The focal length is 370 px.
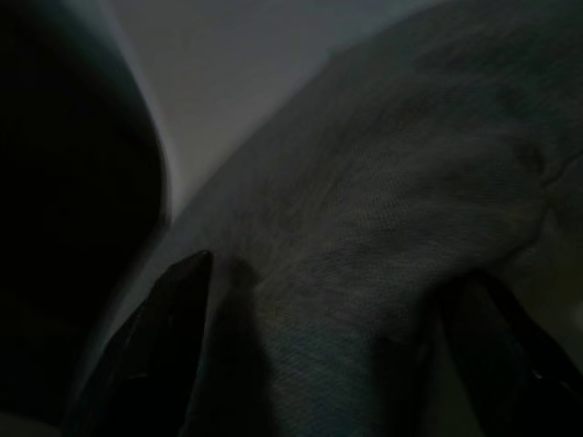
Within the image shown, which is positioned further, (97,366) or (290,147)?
(290,147)

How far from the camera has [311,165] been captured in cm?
12.1

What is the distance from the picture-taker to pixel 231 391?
9.2 centimetres

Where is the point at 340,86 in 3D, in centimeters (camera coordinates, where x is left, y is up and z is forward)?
(-1.8, 4.7, 13.7)

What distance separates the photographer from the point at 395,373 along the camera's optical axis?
0.262ft

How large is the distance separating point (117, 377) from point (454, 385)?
0.077m

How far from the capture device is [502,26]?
0.114 meters

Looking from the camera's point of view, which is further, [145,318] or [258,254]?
[258,254]

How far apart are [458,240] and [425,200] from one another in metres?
0.013

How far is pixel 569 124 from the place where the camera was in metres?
0.104

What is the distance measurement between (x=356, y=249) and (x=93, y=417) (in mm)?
63

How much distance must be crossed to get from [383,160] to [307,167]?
0.028 m

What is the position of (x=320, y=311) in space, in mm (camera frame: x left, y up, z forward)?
(-7, -23, 88)

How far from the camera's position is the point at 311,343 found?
0.278ft

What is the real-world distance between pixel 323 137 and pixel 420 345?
71 millimetres

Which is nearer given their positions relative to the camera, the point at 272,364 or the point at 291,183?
the point at 272,364

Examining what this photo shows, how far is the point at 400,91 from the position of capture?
0.115 meters

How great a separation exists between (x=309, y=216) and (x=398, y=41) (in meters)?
0.074

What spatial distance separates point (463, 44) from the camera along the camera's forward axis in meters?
0.116

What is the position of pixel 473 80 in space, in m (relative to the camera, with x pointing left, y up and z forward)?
(-0.053, 0.039, 0.108)

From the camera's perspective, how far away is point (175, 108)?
373 mm
